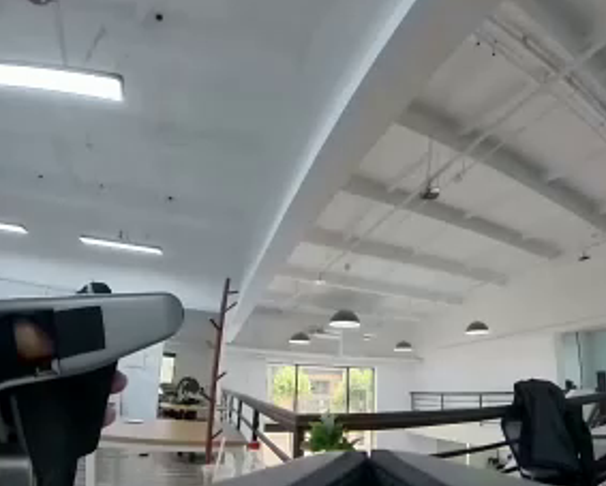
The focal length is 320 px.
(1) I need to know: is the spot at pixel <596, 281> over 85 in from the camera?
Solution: Yep.
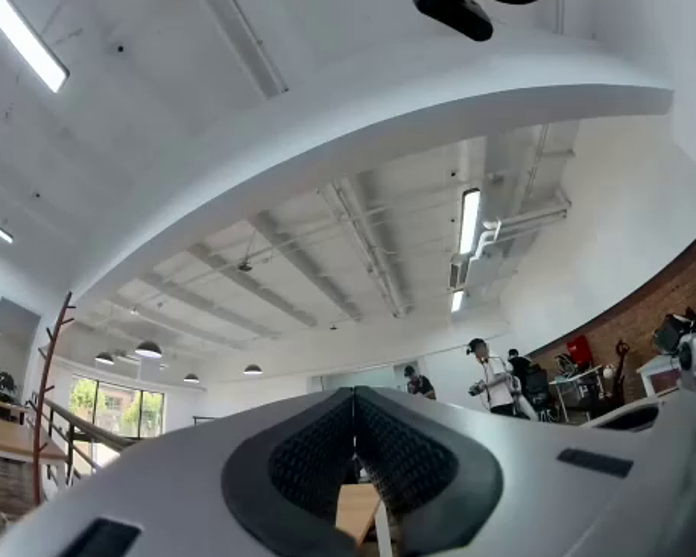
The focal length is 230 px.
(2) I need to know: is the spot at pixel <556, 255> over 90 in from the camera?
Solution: Yep.
